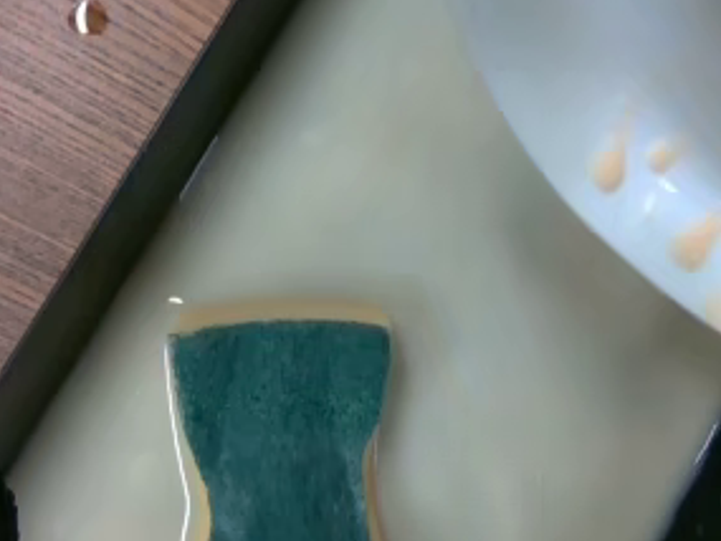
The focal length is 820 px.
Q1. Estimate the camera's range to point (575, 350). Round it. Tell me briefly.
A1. That's 24 cm.

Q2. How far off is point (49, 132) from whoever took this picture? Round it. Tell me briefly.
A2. It's 23 cm away.

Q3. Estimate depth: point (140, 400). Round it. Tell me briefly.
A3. It's about 23 cm away.

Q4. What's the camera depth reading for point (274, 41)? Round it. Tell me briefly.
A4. I'd say 23 cm.

